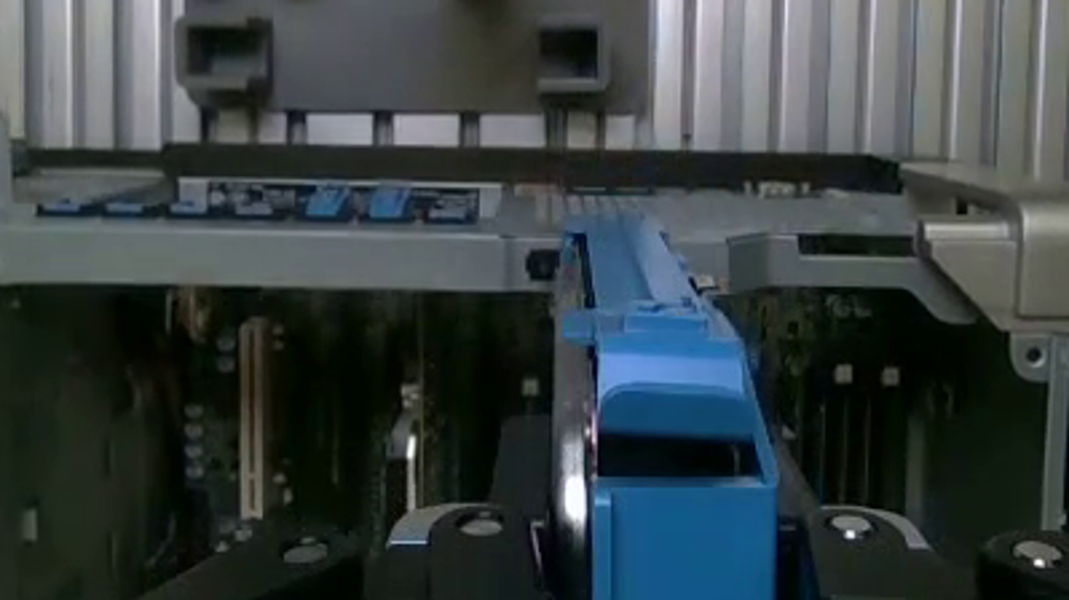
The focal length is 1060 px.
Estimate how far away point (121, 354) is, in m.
0.41
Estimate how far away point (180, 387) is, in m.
0.46
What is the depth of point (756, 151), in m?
0.47
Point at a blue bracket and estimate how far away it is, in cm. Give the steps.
Location: (684, 539)
Edge pixels: (600, 472), (773, 457)
Apparent span = √((773 - 600)² + (472 - 457)²) = 174 px
Actual span ≈ 2.0 cm
Distance = focal length · actual span / apparent span = 1060 · 2.0 / 174 = 12.2 cm
